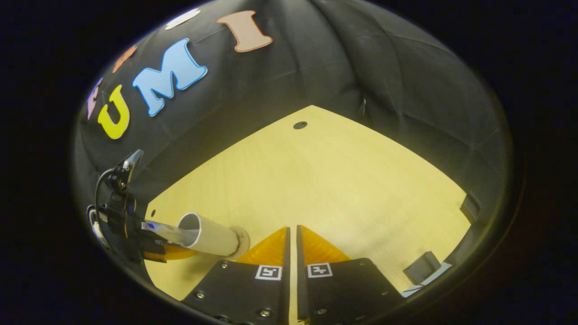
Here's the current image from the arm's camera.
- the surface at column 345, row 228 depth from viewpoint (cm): 22.3
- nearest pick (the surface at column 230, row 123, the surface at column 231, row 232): surface at column 231, row 232
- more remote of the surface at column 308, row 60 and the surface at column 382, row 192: surface at column 308, row 60
